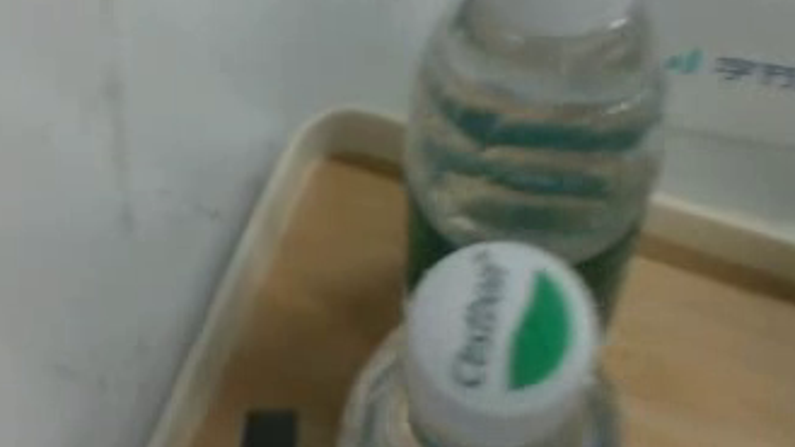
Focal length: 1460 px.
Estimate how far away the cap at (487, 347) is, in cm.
24.5
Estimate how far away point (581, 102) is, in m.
0.298
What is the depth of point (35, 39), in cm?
48.0
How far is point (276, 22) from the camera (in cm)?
48.1
